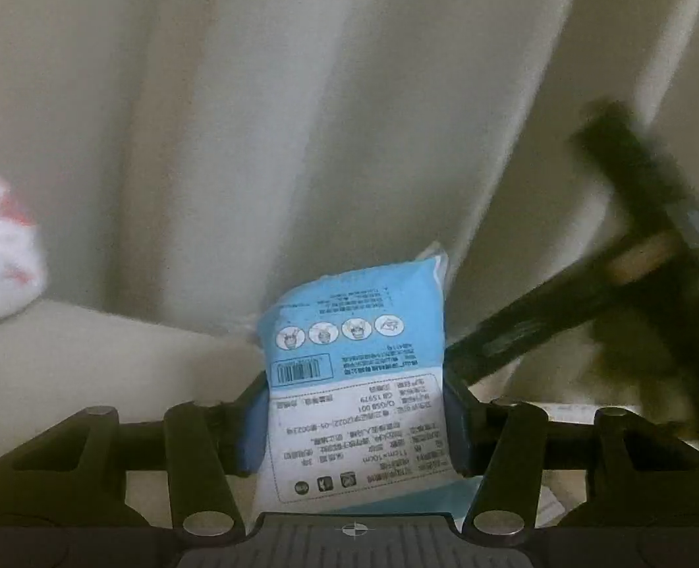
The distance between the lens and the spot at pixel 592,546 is 0.05 m.
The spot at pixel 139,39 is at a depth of 0.25 m.
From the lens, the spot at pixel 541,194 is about 0.40 m away.
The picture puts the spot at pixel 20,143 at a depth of 0.28 m.
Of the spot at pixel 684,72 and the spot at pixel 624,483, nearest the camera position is the spot at pixel 624,483.
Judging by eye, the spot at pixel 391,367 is 0.13 m from the camera.
